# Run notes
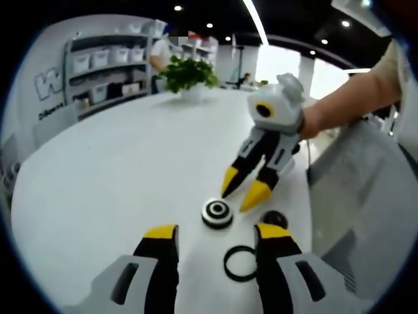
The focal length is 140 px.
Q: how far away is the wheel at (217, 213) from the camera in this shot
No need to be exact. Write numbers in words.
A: Seventeen centimetres
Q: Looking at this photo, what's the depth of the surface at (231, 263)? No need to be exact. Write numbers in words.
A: Thirteen centimetres
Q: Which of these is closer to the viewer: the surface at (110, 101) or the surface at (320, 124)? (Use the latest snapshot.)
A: The surface at (320, 124)
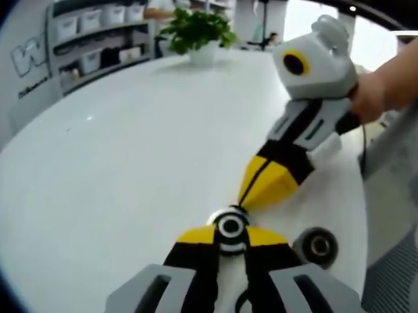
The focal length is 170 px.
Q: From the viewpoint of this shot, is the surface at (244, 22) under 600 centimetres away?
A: Yes
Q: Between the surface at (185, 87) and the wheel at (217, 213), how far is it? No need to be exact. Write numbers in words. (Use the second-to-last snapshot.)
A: Seventy-three centimetres
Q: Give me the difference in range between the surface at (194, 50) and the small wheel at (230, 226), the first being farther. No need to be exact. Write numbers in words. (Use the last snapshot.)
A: Fifty-three centimetres
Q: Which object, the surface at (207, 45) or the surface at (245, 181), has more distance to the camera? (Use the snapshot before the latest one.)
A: The surface at (207, 45)
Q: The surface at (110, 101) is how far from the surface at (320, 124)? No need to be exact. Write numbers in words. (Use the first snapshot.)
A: Two hundred twenty-four centimetres
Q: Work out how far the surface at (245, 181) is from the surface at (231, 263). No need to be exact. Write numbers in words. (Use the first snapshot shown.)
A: Fifteen centimetres
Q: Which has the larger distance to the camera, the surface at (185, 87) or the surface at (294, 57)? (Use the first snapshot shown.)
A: The surface at (294, 57)
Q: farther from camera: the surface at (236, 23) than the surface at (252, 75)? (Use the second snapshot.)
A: Yes
